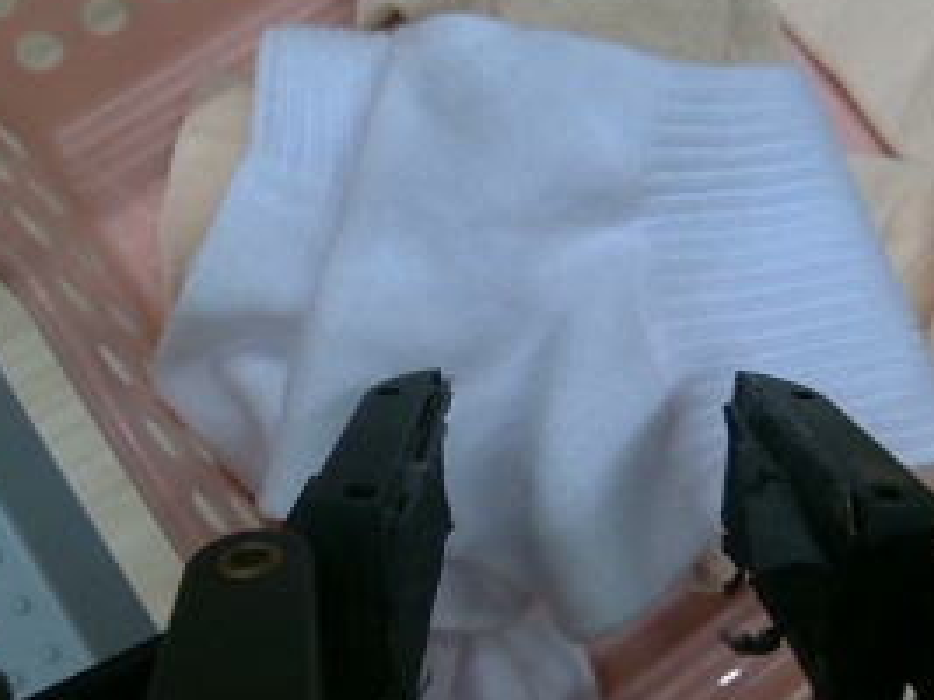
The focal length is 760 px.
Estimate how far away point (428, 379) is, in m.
0.093
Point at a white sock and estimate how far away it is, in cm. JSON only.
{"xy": [599, 246], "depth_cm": 11.6}
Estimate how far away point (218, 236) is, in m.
0.121
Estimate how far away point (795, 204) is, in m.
0.124
